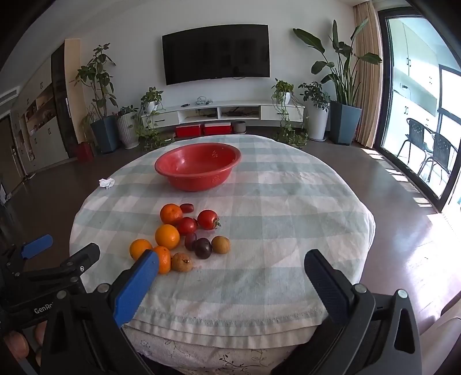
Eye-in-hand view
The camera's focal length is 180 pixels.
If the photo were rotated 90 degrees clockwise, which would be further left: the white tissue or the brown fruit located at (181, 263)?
the brown fruit
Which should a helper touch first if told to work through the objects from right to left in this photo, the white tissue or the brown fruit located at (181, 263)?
the brown fruit
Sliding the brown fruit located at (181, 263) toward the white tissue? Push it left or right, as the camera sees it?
left
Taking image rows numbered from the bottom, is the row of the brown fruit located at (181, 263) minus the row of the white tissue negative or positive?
negative
